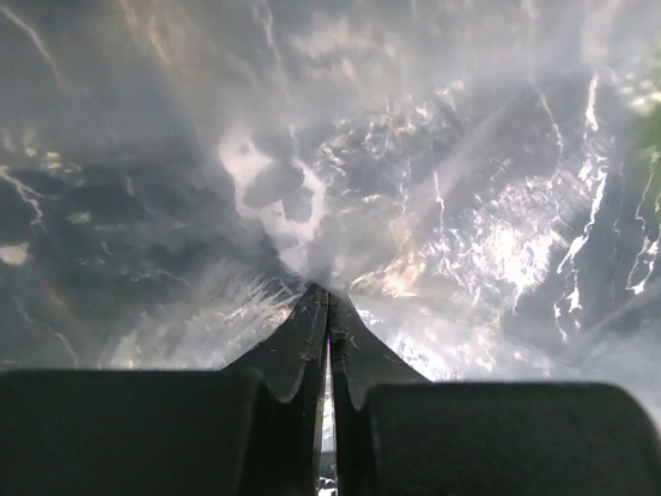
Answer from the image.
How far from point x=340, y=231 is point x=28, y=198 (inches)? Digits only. 3.2
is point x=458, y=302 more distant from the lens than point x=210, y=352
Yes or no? Yes.
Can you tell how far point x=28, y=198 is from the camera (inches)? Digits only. 3.9
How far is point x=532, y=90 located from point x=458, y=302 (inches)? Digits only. 3.4
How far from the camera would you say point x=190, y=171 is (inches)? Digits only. 4.5
